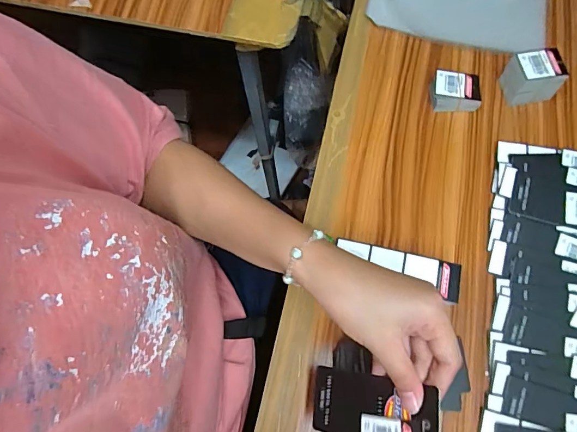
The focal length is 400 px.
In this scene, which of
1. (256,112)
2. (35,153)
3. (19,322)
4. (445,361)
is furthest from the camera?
(256,112)

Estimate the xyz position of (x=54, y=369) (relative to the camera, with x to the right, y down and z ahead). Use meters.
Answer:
(-0.110, 0.073, 0.194)

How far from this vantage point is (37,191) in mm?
207

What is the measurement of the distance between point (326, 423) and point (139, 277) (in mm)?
188

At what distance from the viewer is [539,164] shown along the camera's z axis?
429 millimetres

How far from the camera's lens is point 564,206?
0.411 meters

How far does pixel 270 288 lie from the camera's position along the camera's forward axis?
49.5 cm

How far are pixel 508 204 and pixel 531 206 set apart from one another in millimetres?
24

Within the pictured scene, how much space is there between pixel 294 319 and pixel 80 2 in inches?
19.57

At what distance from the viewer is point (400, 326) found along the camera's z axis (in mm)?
259

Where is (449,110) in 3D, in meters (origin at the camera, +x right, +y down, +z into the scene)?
(0.191, -0.125, 0.462)

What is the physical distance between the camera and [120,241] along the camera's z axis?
0.247 metres

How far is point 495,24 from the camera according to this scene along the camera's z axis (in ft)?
1.863

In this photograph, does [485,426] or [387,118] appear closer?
[485,426]

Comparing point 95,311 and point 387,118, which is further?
point 387,118

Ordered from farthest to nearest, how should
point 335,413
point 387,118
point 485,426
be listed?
1. point 387,118
2. point 485,426
3. point 335,413

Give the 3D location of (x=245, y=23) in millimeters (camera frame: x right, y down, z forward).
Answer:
(-56, -253, 526)

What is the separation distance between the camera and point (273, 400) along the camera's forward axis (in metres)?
0.372

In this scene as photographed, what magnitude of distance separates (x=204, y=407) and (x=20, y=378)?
0.208 meters

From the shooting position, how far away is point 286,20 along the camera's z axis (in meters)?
0.524

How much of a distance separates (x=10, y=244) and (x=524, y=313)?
41.3cm

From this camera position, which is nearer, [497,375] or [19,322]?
[19,322]

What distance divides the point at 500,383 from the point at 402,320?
179 mm
